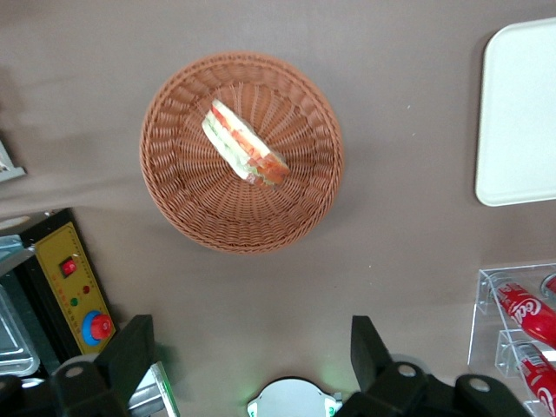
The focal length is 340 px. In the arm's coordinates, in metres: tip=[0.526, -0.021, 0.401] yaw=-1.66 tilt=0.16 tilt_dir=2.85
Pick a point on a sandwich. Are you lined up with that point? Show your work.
Sandwich: pixel (243, 142)
Where the gripper would land: (277, 177)
Offset right in the image ≈ -0.041 m
Offset up in the image ≈ 0.052 m
Image right, in the arm's axes = (cos(yaw), sin(yaw)) = (cos(-1.66), sin(-1.66)) = (-0.089, -0.996)
Image up, in the arm's axes = (-sin(yaw), cos(yaw)) = (0.996, -0.089)
Move = offset right × image right + offset up × image up = -0.041 × (-0.089, -0.996) + 0.052 × (0.996, -0.089) = (0.055, 0.036) m
Goal = tip + move = (0.526, -0.021) + (0.055, 0.036) = (0.581, 0.015) m
Distance to move = √(0.055² + 0.036²) = 0.066 m
Lined up (within 0.02 m)? 0.066 ≥ 0.02, so no
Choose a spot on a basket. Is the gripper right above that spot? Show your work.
Basket: pixel (201, 208)
Where the gripper would land: (277, 177)
Offset right in the image ≈ -0.128 m
Offset up in the image ≈ -0.066 m
Image right, in the arm's axes = (cos(yaw), sin(yaw)) = (cos(-1.66), sin(-1.66)) = (-0.089, -0.996)
Image up, in the arm's axes = (-sin(yaw), cos(yaw)) = (0.996, -0.089)
Move = offset right × image right + offset up × image up = -0.128 × (-0.089, -0.996) + (-0.066) × (0.996, -0.089) = (-0.054, 0.133) m
Goal = tip + move = (0.526, -0.021) + (-0.054, 0.133) = (0.472, 0.112) m
Distance to move = √((-0.054)² + 0.133²) = 0.144 m
Lined up (within 0.02 m)? 0.144 ≥ 0.02, so no
